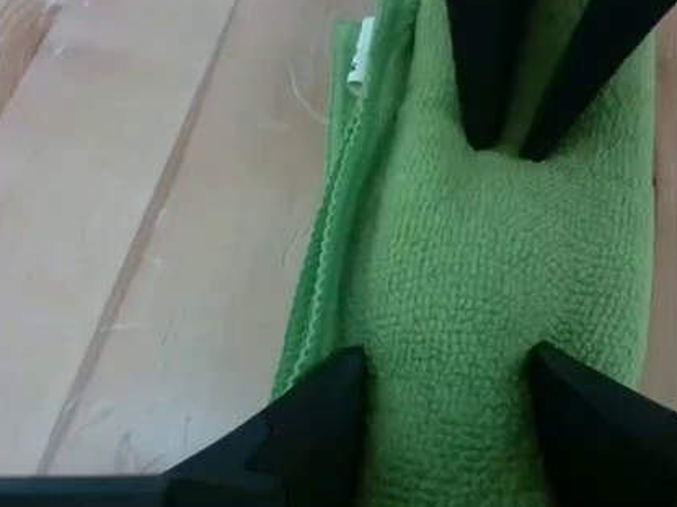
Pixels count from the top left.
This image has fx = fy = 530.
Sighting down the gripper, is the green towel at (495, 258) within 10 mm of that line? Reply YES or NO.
NO.

